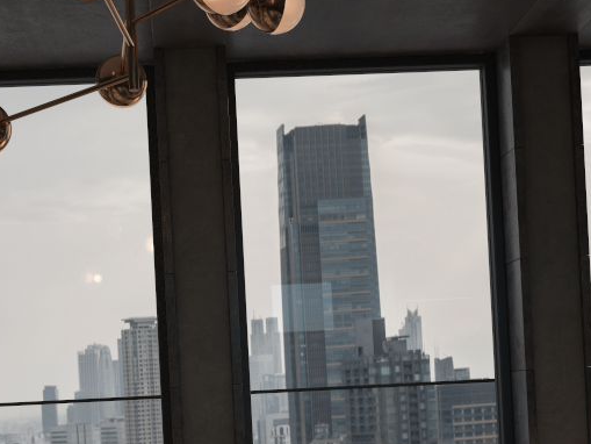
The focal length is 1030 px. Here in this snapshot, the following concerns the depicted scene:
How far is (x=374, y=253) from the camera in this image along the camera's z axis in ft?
19.3

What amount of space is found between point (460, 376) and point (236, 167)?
1719mm

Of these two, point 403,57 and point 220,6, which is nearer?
point 220,6

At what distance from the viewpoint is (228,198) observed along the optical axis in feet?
18.2

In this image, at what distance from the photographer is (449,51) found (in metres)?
6.06

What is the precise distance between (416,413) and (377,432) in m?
0.24

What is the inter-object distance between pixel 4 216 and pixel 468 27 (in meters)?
2.69

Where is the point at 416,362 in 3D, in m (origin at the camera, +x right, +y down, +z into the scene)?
(0.68, 0.79, 5.80)

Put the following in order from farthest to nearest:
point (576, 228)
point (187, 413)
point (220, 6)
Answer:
point (576, 228), point (187, 413), point (220, 6)

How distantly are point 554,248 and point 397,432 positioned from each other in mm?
1315

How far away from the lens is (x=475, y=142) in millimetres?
6056

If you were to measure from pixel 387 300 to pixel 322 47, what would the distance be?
1.42m

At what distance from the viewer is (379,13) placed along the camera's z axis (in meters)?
5.41

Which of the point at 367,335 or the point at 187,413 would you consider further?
the point at 367,335

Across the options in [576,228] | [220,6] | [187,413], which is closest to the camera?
[220,6]

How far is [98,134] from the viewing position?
5842 millimetres

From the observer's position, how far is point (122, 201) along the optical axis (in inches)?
228

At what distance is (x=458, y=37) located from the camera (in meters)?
5.85

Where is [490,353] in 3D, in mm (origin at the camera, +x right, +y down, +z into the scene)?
(1106, 747, 5850)

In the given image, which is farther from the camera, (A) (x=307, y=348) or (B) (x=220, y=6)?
(A) (x=307, y=348)

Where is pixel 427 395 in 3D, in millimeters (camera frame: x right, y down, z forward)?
(750, 975, 5772)

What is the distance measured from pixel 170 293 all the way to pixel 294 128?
122 cm

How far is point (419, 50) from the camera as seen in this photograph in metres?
6.00
